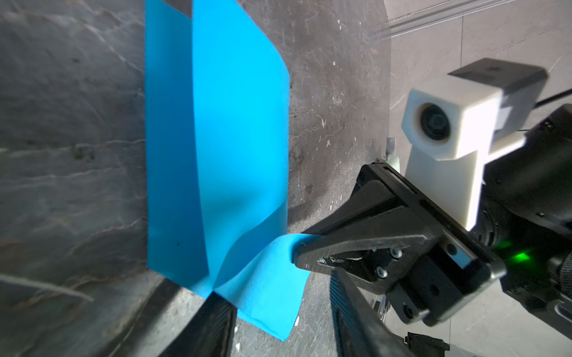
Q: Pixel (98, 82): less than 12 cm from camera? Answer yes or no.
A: Yes
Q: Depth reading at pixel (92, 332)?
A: 6.7 cm
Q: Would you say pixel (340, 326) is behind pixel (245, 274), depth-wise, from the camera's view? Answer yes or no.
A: No
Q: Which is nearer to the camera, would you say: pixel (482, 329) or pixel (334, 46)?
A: Pixel (334, 46)
